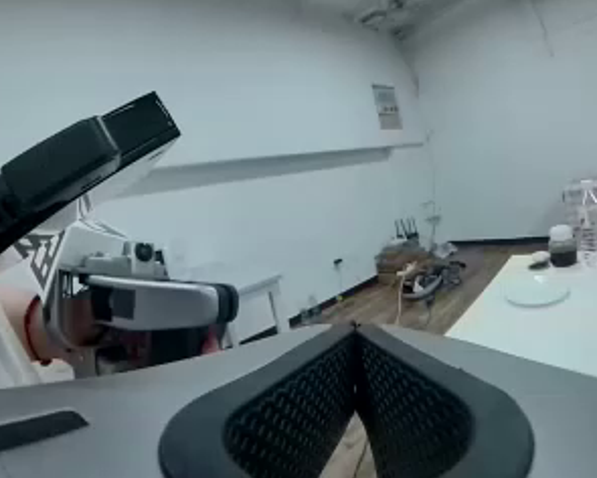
Q1. Where along the depth axis is the point at column 328, row 319, counting from the camera?
A1. 8.8ft

Q2. How much farther into the scene does the point at column 401, row 84 lie than the point at column 197, row 27?
A2. 4.3ft

Q3. How far is the point at column 577, row 102 from me, looking through this camera?
A3. 6.6ft

Q4. So how far away from us is the point at column 496, row 244 in this picture?
A4. 10.6ft

Q5. Depth reading at the point at column 419, row 288?
A5. 8.3ft

Q6. If I'm looking through this camera, how far away is the point at column 179, row 242?
A6. 5.7ft

Q7. What is the Euclidean distance between the point at column 328, row 319 and the point at column 179, row 242?
A7. 4.8ft

